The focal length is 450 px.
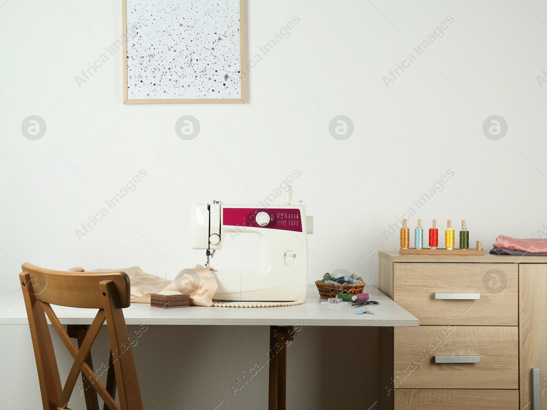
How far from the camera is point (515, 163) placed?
7.59 feet

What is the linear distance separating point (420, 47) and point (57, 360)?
246 centimetres

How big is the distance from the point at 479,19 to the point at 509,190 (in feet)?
2.94

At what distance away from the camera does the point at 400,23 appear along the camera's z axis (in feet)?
7.62

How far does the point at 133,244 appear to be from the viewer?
2277mm

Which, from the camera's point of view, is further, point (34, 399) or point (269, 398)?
point (34, 399)

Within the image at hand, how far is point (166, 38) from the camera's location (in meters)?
2.29

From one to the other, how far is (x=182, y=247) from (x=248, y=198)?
423mm

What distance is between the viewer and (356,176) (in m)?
2.31

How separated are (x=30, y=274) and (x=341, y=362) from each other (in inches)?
62.3

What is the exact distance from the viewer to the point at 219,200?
2.30 m

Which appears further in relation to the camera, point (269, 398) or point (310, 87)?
point (310, 87)

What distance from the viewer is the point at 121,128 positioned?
2290 mm

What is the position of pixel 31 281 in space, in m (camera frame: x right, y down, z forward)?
(-0.71, 0.22, 1.29)

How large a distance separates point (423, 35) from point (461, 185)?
0.79 metres

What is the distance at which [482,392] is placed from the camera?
1798mm

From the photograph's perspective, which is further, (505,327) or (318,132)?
(318,132)

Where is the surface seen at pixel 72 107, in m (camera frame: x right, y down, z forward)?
(-1.04, -0.50, 2.29)

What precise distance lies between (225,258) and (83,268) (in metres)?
0.68

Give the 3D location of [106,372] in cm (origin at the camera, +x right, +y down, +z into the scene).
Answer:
(-87, 88, 232)

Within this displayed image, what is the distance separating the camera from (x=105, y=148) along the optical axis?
7.51ft
